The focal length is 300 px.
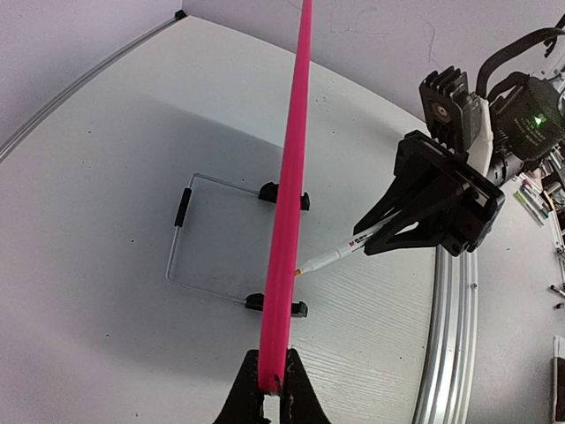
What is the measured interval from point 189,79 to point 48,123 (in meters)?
0.280

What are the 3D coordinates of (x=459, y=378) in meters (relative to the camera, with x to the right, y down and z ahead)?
(0.279, 0.259, 0.344)

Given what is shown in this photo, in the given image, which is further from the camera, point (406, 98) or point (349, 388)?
point (406, 98)

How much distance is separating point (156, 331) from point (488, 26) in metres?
0.837

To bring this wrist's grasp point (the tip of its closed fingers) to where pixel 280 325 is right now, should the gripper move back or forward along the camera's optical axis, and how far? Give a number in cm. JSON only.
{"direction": "back", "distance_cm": 2.7}

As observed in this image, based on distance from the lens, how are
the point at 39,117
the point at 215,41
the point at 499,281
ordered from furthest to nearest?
1. the point at 215,41
2. the point at 499,281
3. the point at 39,117

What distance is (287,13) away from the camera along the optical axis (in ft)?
2.101

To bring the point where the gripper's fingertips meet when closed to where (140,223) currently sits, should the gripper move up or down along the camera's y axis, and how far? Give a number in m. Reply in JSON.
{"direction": "up", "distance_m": 0.031}

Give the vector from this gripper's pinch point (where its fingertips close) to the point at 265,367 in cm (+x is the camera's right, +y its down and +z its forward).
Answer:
(-0.3, -1.2, -2.6)

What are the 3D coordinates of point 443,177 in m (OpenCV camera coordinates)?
(0.126, -0.022, 0.200)

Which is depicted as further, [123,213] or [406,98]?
[406,98]

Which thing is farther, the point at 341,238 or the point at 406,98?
the point at 406,98

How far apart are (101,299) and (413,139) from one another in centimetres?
36.5

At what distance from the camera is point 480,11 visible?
17.95 inches

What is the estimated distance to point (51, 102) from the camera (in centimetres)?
43.2

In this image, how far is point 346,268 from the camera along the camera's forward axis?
0.407 m

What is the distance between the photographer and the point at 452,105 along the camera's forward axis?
14.9 centimetres

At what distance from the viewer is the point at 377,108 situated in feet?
2.139

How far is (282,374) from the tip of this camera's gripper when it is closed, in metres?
0.026

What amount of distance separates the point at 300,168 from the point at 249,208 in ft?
1.093

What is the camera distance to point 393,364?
34.7 centimetres

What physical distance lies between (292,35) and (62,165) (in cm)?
61.0

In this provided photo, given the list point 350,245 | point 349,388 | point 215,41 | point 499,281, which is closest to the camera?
point 350,245

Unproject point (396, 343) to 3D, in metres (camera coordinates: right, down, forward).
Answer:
(0.169, 0.189, 0.365)

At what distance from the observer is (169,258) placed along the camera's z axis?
34.9 cm

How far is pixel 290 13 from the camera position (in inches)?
25.11

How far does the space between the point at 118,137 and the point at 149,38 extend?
33.8 centimetres
